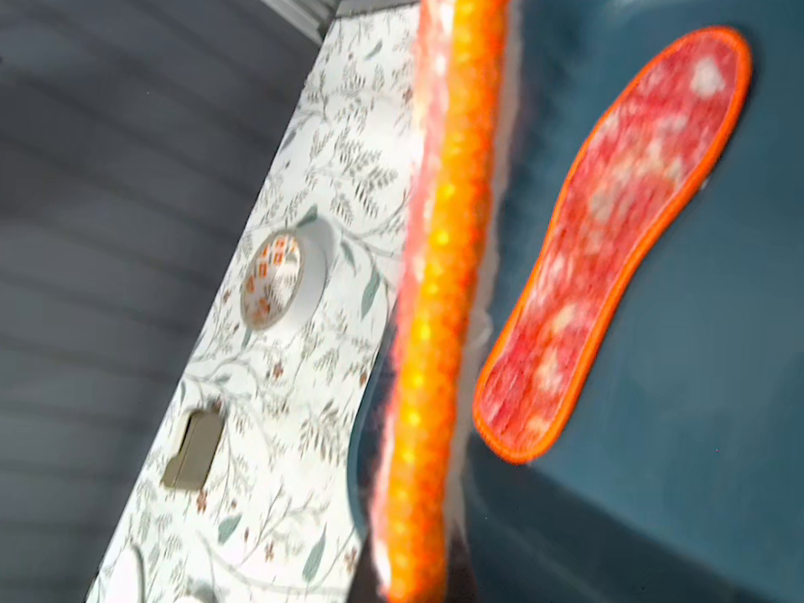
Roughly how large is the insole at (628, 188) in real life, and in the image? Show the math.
Real size ~ 23.9 cm
Endpoints: (485, 440), (722, 26)
Apparent size = sqrt((722 - 485)**2 + (440 - 26)**2) = 477 px
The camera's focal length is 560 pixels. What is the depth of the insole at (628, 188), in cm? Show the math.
Depth = focal length * real size / apparent size = 560 * 23.9 / 477 = 28.1 cm
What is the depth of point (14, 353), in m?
0.558
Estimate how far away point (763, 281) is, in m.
0.248
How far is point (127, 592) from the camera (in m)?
0.502
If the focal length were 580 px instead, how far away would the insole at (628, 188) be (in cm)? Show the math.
Depth = focal length * real size / apparent size = 580 * 23.9 / 477 = 29.1 cm
